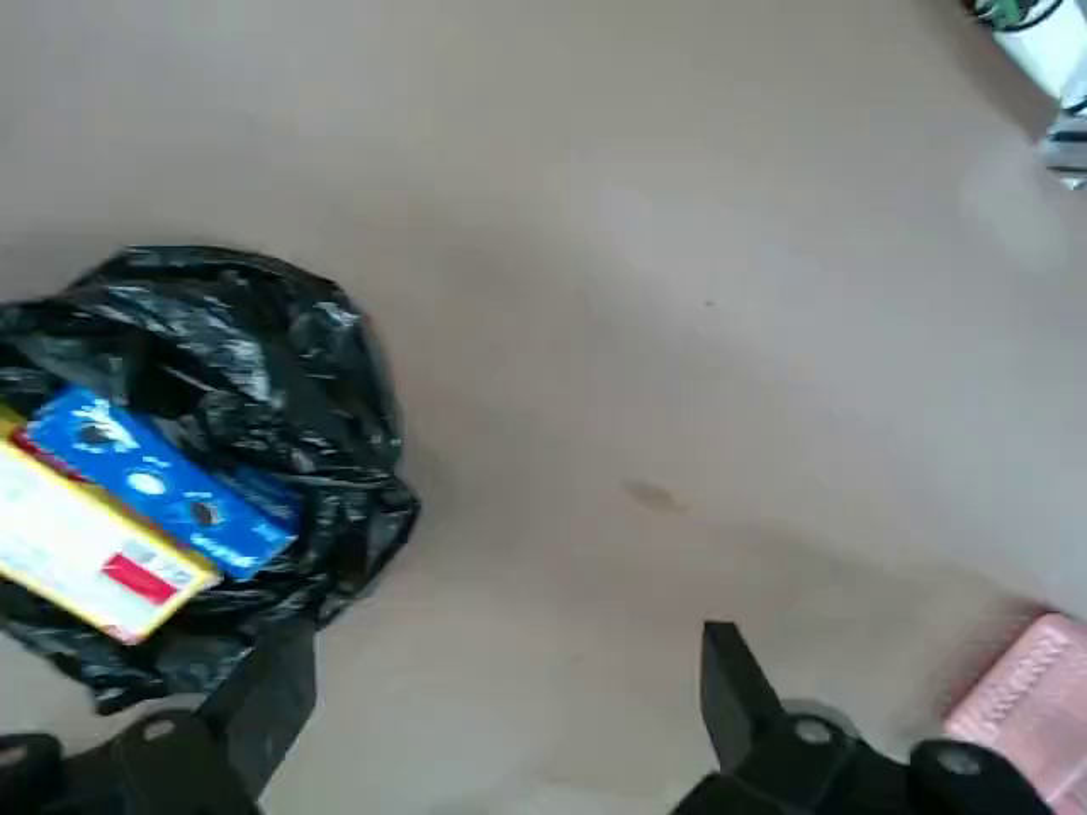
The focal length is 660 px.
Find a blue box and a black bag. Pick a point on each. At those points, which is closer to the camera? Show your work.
Blue box: pixel (235, 517), depth ≈ 47.9 cm
Black bag: pixel (247, 355), depth ≈ 39.7 cm
Depths: 39.7 < 47.9
Closer: black bag
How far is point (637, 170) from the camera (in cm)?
50.8
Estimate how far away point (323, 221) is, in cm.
46.6
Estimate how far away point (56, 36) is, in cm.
38.9
